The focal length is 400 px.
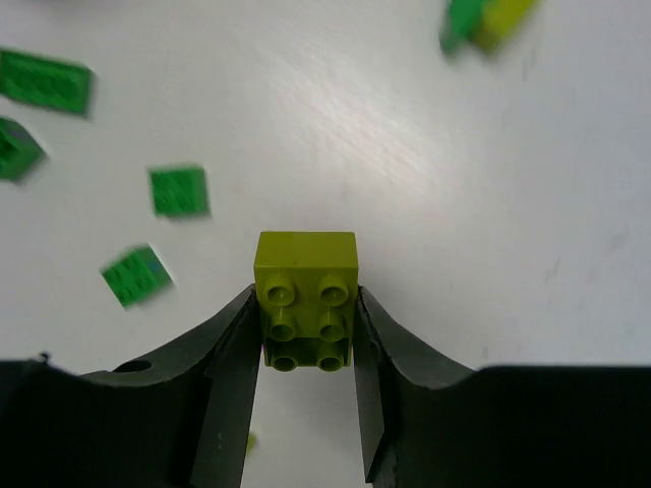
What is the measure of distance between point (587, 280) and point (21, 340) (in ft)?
1.339

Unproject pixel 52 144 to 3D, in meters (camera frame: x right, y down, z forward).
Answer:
(-0.195, -0.075, 0.281)

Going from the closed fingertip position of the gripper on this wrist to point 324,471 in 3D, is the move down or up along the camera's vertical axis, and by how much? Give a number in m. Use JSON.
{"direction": "down", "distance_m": 0.145}

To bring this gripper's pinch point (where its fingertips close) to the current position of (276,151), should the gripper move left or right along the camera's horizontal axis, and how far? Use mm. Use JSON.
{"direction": "left", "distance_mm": 27}

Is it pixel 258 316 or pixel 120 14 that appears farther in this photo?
pixel 120 14

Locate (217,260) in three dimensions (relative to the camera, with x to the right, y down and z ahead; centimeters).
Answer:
(-7.6, 0.8, 27.8)

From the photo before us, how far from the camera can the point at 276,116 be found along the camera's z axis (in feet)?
0.859

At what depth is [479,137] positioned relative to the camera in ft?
0.821

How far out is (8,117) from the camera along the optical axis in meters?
0.282

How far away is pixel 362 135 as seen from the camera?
258 mm

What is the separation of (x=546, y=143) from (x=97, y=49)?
11.94 inches

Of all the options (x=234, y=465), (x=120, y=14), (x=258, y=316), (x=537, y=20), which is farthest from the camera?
(x=120, y=14)

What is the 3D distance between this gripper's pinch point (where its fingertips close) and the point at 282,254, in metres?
0.027

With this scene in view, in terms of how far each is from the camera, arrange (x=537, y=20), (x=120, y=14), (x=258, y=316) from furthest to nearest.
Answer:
(x=120, y=14), (x=537, y=20), (x=258, y=316)

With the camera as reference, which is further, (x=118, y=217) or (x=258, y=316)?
(x=118, y=217)

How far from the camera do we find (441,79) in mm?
248

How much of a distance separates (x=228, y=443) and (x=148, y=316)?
22.5 centimetres

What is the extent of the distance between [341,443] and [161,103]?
10.62 inches

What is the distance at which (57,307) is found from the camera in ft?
0.972

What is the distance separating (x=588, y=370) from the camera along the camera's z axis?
3.4 cm

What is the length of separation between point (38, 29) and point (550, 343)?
1.336 feet

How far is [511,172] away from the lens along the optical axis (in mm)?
251

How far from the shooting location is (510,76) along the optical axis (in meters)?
0.244

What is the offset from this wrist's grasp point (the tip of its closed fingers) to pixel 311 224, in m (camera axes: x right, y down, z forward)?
(-0.003, -0.034, 0.119)

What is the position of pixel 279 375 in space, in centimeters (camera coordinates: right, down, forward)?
(-3.3, 9.0, 28.4)

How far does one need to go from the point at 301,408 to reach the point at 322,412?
0.61 inches

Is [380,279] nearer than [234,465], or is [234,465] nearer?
[234,465]
